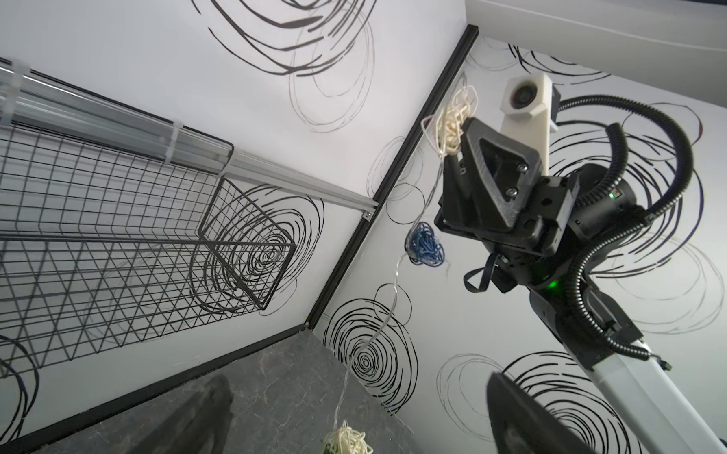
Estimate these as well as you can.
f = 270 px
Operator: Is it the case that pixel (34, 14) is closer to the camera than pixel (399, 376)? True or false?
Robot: True.
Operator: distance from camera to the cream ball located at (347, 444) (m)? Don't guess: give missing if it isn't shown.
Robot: 0.187
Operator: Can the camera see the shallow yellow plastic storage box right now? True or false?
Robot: False.
